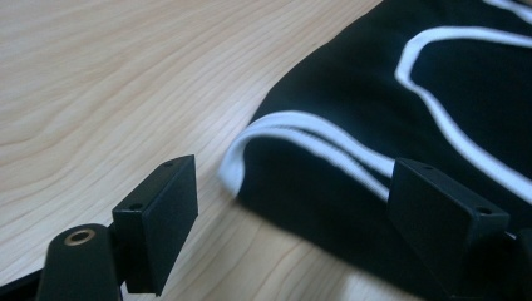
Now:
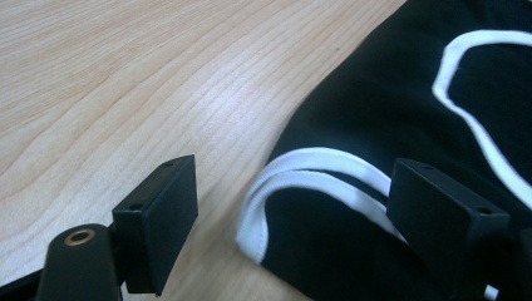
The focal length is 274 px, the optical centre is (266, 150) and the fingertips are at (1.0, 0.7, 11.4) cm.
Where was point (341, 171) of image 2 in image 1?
[314, 129]
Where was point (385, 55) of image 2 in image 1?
[353, 46]
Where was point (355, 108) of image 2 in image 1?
[325, 87]
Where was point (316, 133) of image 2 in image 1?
[290, 103]
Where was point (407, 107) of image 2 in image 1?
[371, 87]
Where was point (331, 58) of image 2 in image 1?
[308, 51]
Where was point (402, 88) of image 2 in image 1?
[366, 72]
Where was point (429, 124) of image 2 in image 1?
[391, 101]
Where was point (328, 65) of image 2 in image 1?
[304, 56]
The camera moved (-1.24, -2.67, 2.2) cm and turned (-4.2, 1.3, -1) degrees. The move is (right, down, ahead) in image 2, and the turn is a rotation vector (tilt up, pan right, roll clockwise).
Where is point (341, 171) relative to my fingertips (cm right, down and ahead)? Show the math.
Same point in image 1: (314, 129)
Lens distortion: small
Corrected for the turn = (314, 129) rotated by (4.2, -1.3, 1) degrees = (309, 110)
Shift in y = 110 - 171 = -61 px
Pixels from centre = 110 - 150 = -40 px
Depth = (focal length · move down - pixels from centre · move ahead) / shift = (274 · (-2.67) - (-40) · 2.2) / (-61) = (-731.58 - (-88)) / (-61) = -643.58 / (-61) = 10.6 cm
Right of the camera = (x - centre x) · depth / focal length = (341 - 266) · 10.6 / 274 = 2.9 cm
Down from the camera = (y - centre y) · depth / focal length = (171 - 150) · 10.6 / 274 = 0.8 cm
Offset = (right, down, depth) - fingertips = (2.9, 0.8, 10.6) - (1.0, 0.7, 11.4) = (1.9, 0.1, -0.8) cm
Between the fingers? yes
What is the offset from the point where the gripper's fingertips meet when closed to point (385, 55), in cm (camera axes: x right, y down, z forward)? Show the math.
Same point in image 1: (353, 46)
Lens distortion: small
Corrected for the turn = (353, 46) rotated by (4.2, -1.3, 1) degrees = (351, 25)
Shift in x = 351 - 385 = -34 px
Pixels from centre = 351 - 266 = 85 px
Depth = (focal length · move right - pixels from centre · move ahead) / shift = (274 · (-1.24) - 85 · 2.2) / (-34) = (-339.76 - 187) / (-34) = -526.76 / (-34) = 15.5 cm
Right of the camera = (x - centre x) · depth / focal length = (385 - 266) · 15.5 / 274 = 6.7 cm
Down from the camera = (y - centre y) · depth / focal length = (55 - 150) · 15.5 / 274 = -5.4 cm
Offset = (right, down, depth) - fingertips = (6.7, -5.4, 15.5) - (1.0, 0.7, 11.4) = (5.7, -6.1, 4.1) cm
Between the fingers? no
